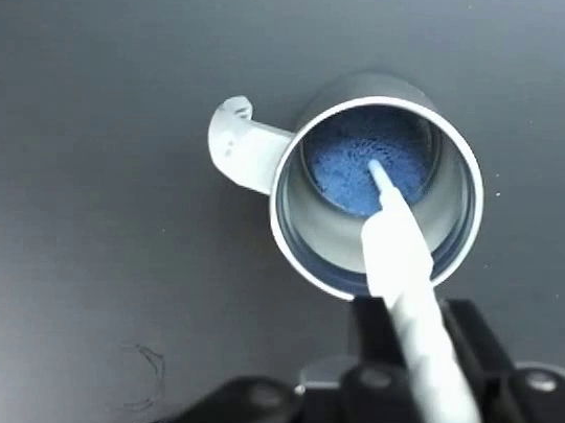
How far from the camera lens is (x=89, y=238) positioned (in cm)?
56.8

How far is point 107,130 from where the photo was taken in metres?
0.551

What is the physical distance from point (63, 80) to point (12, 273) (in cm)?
15.1

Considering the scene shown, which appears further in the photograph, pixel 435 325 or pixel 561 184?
pixel 561 184

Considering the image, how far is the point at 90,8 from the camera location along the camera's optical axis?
537 millimetres

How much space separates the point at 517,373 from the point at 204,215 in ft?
1.435

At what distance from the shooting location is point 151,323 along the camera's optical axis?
576mm

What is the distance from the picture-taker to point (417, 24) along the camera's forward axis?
516mm

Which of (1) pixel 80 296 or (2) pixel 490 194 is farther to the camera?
(1) pixel 80 296

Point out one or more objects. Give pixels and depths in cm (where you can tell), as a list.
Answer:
- flask (298, 224)
- black table (22, 94): 55.3 cm

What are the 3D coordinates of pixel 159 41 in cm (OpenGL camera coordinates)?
(-8.5, 11.6, -53.6)

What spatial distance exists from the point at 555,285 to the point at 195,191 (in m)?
0.263

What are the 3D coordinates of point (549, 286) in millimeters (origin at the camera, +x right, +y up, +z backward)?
(188, -53, -539)

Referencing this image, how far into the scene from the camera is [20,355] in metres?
0.593

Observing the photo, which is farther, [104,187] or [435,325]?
[104,187]

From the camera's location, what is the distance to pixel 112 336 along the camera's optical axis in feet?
1.907

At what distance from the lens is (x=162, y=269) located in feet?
1.858

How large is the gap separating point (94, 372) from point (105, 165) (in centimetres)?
16.3
